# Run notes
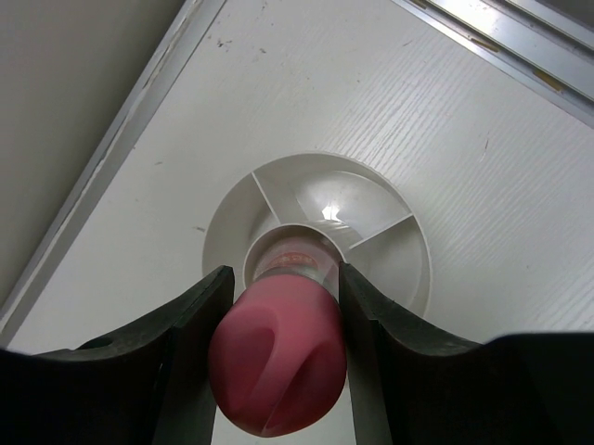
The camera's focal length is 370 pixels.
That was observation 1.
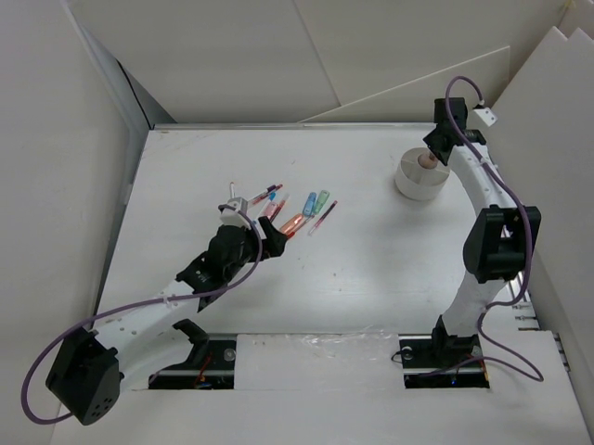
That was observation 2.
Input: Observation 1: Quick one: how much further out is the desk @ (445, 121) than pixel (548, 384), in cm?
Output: 26.0 centimeters
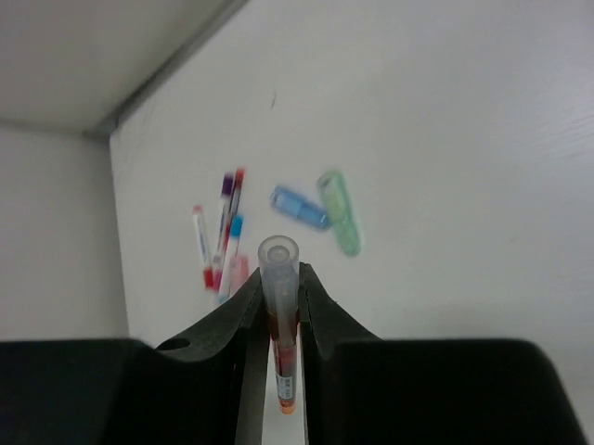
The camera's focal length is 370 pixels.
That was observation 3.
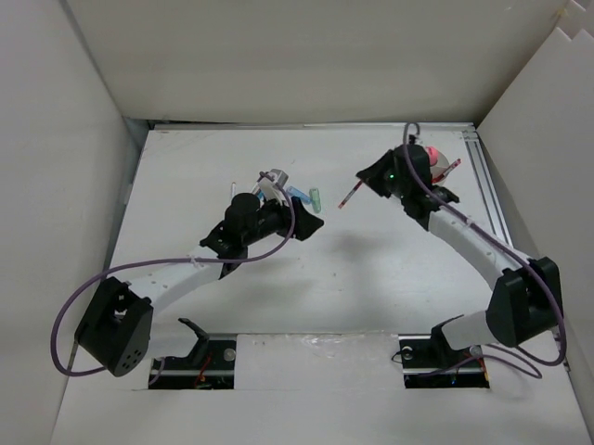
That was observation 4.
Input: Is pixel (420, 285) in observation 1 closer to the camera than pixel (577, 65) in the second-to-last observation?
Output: no
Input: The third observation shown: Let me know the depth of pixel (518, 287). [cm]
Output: 26.2 centimeters
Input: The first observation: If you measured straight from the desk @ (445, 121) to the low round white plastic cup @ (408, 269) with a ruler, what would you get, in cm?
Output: 12.2 centimeters
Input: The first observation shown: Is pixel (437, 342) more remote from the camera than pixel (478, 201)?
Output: no
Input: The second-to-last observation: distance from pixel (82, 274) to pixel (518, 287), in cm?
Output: 79.6 centimeters
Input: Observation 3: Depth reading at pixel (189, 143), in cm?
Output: 56.5 centimeters
